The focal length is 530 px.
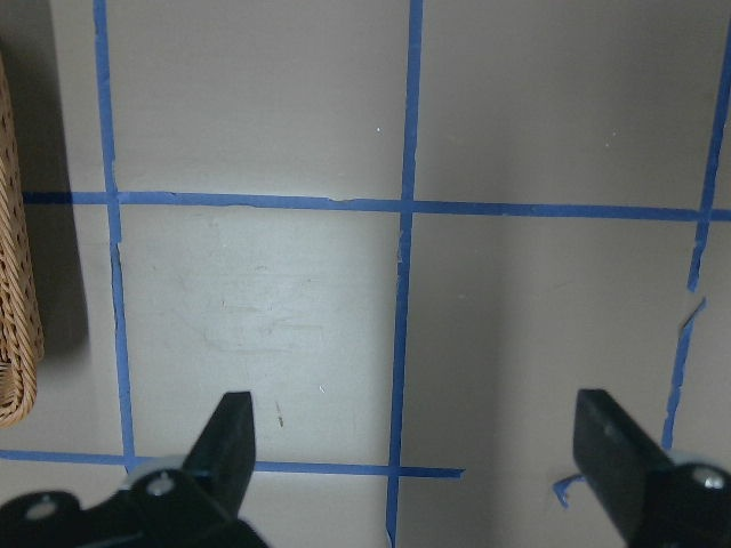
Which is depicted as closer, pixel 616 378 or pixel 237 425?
pixel 237 425

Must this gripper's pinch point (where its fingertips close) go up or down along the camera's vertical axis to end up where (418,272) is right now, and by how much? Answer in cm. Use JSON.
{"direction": "up", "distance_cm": 3.8}

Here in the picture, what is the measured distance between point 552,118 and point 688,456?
1.052ft

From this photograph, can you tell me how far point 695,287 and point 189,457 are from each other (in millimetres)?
449

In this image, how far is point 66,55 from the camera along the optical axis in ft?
1.356

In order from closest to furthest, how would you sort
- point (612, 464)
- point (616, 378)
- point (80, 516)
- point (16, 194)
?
1. point (80, 516)
2. point (612, 464)
3. point (16, 194)
4. point (616, 378)

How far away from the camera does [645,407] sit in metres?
0.464

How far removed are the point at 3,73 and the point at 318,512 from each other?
0.448m

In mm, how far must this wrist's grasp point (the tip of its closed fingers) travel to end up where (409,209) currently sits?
289

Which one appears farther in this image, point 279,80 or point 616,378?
point 616,378

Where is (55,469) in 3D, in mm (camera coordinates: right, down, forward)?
(-294, 182, 489)

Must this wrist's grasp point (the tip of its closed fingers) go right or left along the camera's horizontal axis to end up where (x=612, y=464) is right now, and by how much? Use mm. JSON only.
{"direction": "right", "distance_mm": 42}

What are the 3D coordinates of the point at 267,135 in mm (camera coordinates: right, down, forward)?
(-85, -108, 423)

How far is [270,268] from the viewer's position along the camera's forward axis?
1.463 feet

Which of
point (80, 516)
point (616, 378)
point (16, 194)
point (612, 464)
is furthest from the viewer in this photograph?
point (616, 378)

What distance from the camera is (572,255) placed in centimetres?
43.8

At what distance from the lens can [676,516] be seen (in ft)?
0.286

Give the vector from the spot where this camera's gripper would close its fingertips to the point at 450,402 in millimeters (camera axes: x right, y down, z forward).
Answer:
(55, 76, 309)

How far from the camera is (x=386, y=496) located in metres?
0.488

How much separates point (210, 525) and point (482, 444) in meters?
0.428

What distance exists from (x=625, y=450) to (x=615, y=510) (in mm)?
16

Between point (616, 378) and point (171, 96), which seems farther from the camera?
point (616, 378)

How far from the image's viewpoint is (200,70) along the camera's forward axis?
41.4cm

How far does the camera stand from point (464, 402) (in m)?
0.468

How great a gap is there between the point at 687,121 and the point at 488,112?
15.4cm

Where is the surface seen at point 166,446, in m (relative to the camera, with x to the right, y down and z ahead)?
(-0.188, 0.158, 0.482)

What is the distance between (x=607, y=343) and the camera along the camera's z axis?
45.3cm
